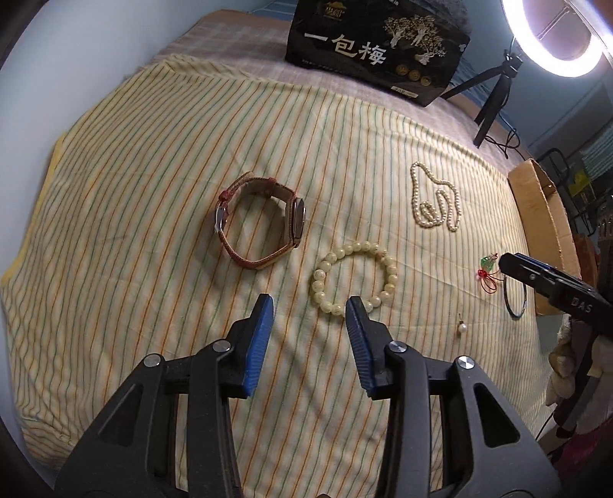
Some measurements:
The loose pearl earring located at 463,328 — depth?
It's 16.9 centimeters away.
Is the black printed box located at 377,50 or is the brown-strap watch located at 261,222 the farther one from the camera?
The black printed box is the more distant one.
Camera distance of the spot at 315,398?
Around 13.0 centimeters.
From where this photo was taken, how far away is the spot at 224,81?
Close to 20.3 centimeters.
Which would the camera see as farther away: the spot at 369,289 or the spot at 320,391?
I'd go with the spot at 369,289.
